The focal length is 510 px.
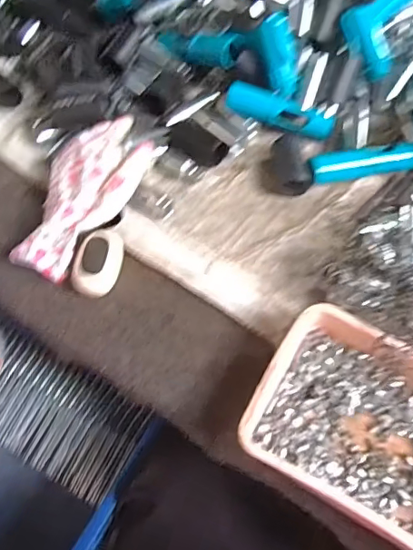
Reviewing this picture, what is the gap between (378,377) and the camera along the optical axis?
447mm

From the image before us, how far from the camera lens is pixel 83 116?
1.854 feet

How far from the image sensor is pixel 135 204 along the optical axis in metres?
0.541

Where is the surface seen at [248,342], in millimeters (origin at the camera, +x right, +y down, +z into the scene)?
(38, 61, 470)

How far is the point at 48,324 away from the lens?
48.8 cm

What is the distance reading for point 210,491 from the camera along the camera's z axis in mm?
507

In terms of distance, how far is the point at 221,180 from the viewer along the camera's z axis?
0.569 meters

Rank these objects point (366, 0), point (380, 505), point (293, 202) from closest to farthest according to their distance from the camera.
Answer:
point (380, 505) → point (293, 202) → point (366, 0)

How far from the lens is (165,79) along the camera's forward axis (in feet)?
2.002

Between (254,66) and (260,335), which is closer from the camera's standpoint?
(260,335)

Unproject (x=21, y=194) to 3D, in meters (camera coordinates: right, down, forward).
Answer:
(-0.208, -0.090, 0.559)

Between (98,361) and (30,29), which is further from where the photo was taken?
(30,29)

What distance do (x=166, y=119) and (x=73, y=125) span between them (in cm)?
10.9

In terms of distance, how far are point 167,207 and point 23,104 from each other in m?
0.261

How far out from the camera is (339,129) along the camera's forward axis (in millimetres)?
581

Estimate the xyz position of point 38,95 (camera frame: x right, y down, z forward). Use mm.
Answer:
(-217, -232, 641)

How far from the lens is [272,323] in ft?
1.573

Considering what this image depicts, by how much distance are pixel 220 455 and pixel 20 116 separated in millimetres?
466

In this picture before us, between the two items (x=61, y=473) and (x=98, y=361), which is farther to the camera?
(x=61, y=473)

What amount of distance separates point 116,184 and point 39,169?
5.37 inches

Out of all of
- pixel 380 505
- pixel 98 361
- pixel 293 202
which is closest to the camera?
pixel 380 505

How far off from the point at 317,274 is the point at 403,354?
12.5 centimetres

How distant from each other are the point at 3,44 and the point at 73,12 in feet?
0.358
